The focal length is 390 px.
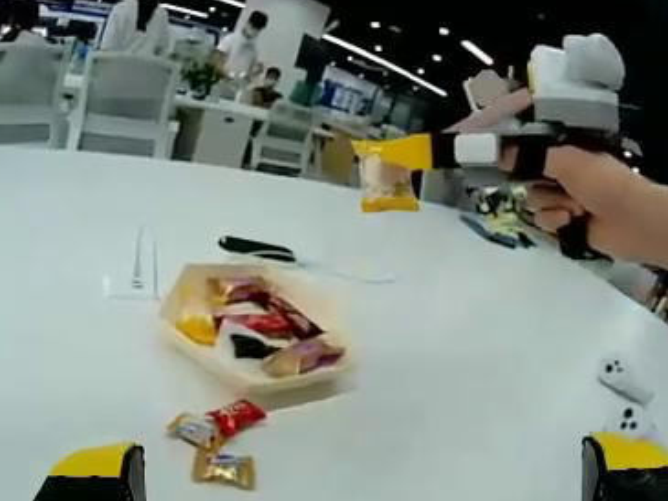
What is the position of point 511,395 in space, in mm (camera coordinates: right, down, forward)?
(228, 187, 438)

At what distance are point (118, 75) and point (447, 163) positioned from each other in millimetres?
1672

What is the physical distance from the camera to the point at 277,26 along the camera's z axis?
484.1 cm

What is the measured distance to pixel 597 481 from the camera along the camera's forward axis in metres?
0.069

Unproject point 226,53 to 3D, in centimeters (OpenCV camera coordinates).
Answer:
(-111.7, -199.9, 348.1)

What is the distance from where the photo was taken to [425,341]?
0.505 m

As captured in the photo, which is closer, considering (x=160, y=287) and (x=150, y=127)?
(x=160, y=287)

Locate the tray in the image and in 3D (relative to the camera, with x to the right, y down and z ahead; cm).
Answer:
[246, 331], at (-8.8, 8.0, 37.3)

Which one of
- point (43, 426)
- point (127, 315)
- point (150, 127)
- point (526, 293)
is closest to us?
point (43, 426)

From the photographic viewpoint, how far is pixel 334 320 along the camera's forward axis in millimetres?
445

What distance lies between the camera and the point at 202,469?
8.95 inches

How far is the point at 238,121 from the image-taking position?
266.5 centimetres

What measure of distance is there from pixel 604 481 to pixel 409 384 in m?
0.353

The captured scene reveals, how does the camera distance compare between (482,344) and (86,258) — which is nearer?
(86,258)

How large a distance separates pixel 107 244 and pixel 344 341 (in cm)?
33.8

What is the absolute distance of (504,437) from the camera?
0.355 metres

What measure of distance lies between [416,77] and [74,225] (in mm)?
5495

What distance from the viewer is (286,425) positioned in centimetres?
30.0
